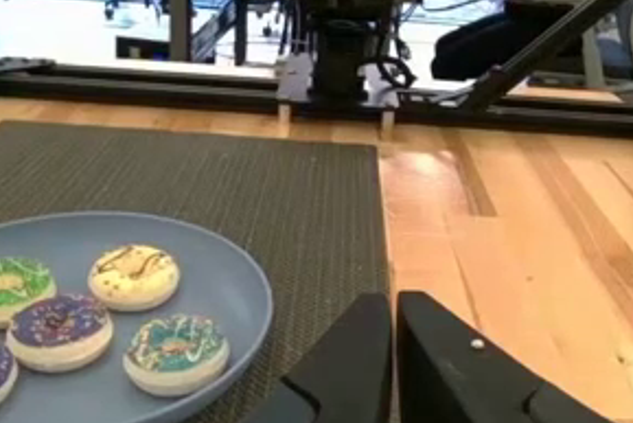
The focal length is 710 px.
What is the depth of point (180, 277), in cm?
42.9
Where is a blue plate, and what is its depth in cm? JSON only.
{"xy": [77, 413], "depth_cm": 32.8}
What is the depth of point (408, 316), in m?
0.096
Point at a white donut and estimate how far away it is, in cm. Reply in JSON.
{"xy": [136, 275], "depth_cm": 40.2}
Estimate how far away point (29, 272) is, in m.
0.398
